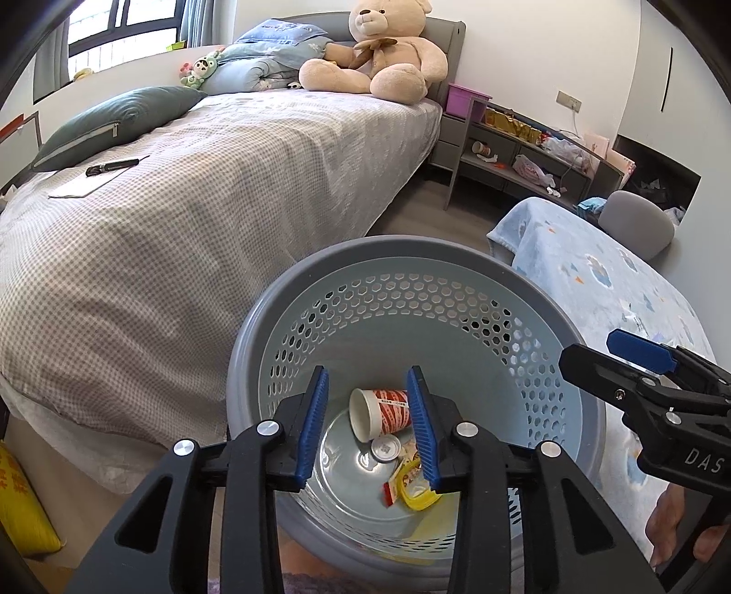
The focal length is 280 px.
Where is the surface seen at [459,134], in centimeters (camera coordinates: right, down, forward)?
(50.3, -96.6, 124.9)

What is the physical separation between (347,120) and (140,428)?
2.167 feet

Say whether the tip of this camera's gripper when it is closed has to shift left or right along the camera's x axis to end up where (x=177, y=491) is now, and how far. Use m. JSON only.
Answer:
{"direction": "left", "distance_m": 0.047}

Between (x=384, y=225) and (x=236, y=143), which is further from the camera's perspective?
(x=384, y=225)

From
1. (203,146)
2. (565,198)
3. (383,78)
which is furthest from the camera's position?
(565,198)

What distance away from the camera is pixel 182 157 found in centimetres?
25.0

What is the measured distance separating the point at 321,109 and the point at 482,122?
1.308 meters

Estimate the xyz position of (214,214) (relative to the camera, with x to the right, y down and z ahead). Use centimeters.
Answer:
(-18.3, -11.8, 28.7)

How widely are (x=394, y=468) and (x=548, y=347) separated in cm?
25.3

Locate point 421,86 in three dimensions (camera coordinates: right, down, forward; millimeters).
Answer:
(208, -860, 802)

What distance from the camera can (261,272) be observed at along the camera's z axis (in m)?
0.412

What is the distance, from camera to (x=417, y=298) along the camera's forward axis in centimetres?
28.3

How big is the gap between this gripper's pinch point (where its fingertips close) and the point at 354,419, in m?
0.253

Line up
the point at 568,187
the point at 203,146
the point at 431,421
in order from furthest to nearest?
the point at 568,187 → the point at 203,146 → the point at 431,421

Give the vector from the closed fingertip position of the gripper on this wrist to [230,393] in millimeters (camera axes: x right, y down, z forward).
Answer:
(-72, 8, 1)

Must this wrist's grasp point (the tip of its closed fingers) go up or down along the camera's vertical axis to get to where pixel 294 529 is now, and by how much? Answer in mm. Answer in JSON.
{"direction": "down", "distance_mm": 58}

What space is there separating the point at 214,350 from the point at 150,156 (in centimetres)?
29.9

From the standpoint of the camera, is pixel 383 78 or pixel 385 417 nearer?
pixel 385 417

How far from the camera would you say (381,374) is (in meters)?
0.352

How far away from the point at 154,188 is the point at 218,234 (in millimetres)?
105

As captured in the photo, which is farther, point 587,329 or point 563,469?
point 587,329

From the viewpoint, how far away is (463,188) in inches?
59.43

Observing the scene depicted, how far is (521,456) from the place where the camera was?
68mm

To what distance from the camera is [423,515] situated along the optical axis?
292 millimetres

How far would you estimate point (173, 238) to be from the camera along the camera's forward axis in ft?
0.798

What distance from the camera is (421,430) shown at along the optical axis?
0.087 metres

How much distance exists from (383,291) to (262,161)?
0.839 feet
